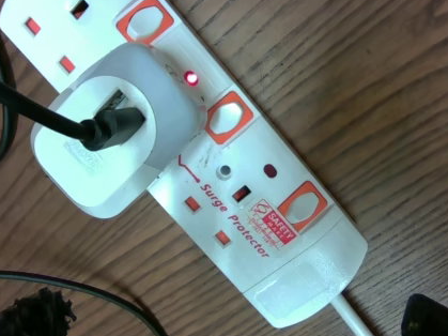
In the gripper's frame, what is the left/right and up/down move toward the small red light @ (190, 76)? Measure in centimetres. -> left 2.1, then up 5.0
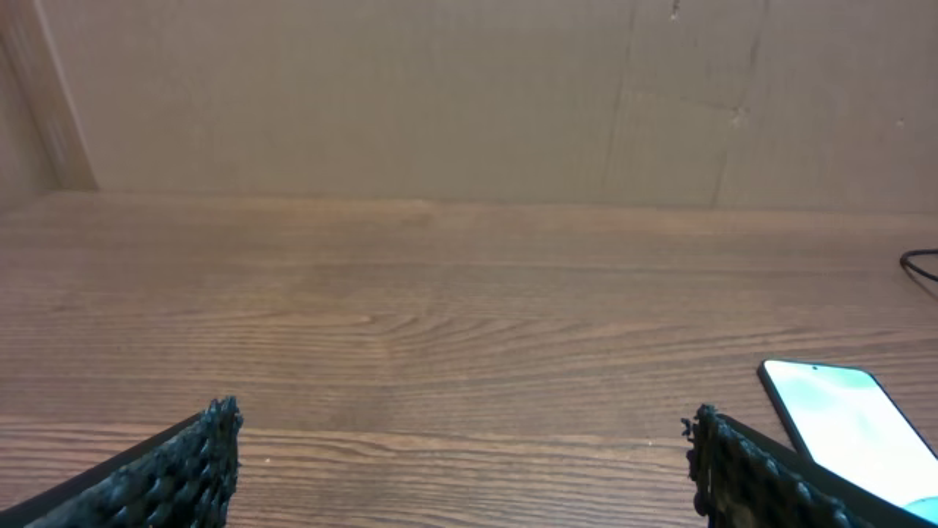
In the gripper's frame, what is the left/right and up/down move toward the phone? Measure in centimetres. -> right 24.1, then down 15.2
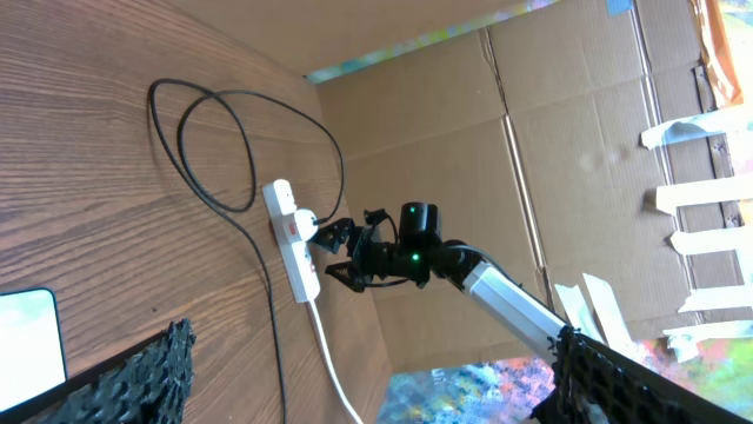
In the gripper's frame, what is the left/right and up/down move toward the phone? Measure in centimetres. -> left 23.6, then down 13.1
